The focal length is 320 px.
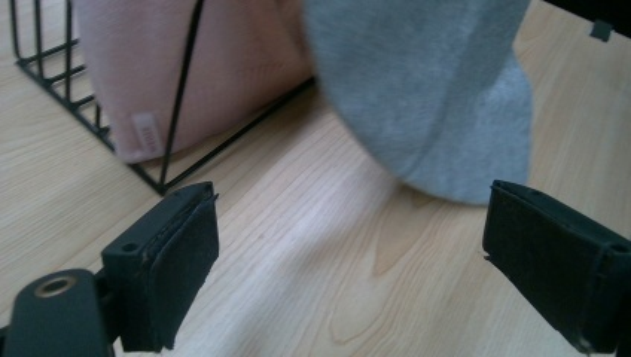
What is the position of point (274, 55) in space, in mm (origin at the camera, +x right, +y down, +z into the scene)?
(-26, -78, 205)

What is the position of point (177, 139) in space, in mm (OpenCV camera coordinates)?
(-84, -24, 196)

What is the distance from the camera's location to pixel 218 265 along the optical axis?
0.17 metres

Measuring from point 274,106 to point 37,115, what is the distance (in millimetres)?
156

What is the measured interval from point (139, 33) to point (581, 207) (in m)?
0.31

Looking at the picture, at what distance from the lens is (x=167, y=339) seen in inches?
2.68

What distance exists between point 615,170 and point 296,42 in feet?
0.92

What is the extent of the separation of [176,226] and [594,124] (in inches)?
14.53

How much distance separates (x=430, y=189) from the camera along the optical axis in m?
0.21

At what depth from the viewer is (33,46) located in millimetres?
244

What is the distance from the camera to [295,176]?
0.21 meters

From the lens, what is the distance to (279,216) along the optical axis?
7.73 inches

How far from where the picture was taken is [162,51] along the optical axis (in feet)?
0.49

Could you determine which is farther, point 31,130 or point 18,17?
point 18,17

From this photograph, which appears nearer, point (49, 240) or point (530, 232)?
point (530, 232)

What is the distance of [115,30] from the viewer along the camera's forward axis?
13.7 centimetres

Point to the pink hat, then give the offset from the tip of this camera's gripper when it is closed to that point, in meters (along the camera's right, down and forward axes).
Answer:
(174, 73), offset (-0.079, -0.059, 0.046)

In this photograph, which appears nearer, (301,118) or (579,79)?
(301,118)
